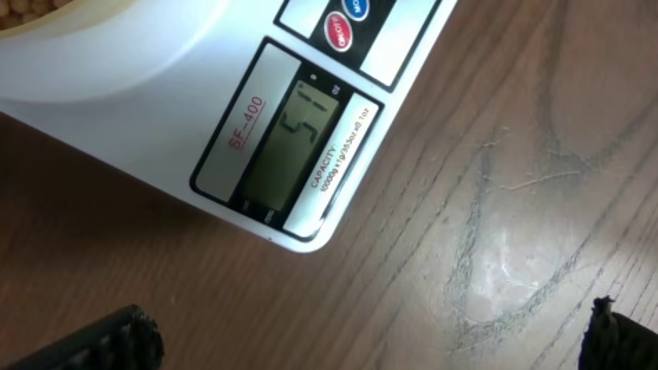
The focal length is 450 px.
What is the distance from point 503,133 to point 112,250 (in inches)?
7.36

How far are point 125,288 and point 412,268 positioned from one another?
0.13 metres

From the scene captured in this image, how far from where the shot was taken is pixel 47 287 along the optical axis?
21.0cm

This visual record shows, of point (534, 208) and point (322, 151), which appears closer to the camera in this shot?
point (322, 151)

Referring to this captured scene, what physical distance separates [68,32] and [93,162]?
8.9 centimetres

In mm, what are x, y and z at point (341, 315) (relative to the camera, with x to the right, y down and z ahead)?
(7, 62, 215)

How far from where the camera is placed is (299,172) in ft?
0.62

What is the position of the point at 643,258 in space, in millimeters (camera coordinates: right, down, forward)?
(163, 38, 216)

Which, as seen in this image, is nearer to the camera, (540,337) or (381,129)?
(381,129)

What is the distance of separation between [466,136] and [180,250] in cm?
14.2

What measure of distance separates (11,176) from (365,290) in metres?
0.16

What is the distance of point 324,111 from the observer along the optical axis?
0.19 meters

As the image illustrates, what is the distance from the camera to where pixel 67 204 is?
20.7 centimetres

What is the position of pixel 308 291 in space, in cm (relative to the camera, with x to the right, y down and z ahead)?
(-0.9, 5.0, 21.4)

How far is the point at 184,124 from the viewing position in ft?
0.59

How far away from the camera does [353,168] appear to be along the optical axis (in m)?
0.19

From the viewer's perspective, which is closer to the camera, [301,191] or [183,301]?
[301,191]

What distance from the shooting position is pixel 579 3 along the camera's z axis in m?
0.20

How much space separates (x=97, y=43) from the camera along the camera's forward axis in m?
0.14

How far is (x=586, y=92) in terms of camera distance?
20.8 centimetres

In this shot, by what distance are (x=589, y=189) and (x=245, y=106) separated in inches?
6.65
